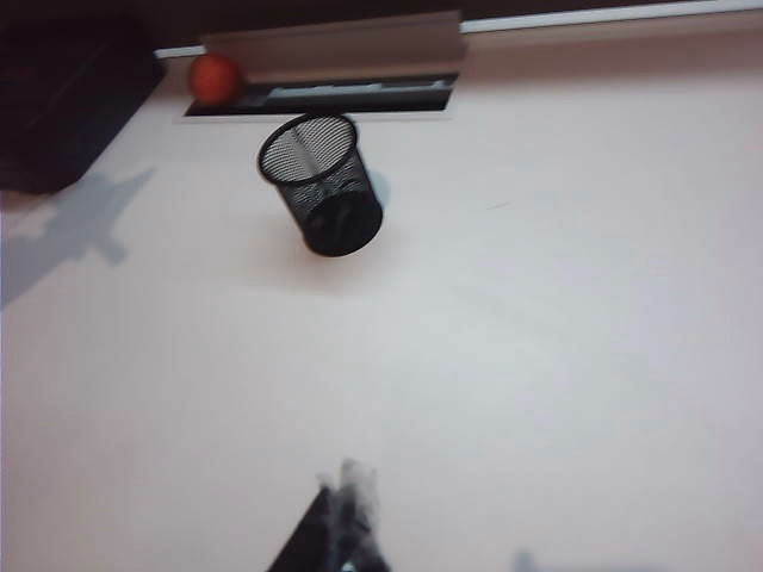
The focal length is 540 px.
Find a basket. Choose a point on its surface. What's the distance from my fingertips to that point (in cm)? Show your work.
Where the fingertips would meet: pixel (337, 495), depth: about 9.6 cm
Basket: pixel (323, 181), depth: about 44.4 cm
Ahead = object depth - fingertip depth = 44.4 - 9.6 = 34.8 cm
Right of the fingertips: about -4.4 cm
Down from the fingertips: about -12.1 cm
Total distance = sqrt(ahead^2 + right^2 + down^2) = sqrt(34.8^2 + (-4.4)^2 + (-12.1)^2) = 37.1 cm
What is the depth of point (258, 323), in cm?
49.2
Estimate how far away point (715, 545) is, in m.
0.309
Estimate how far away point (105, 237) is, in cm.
62.8
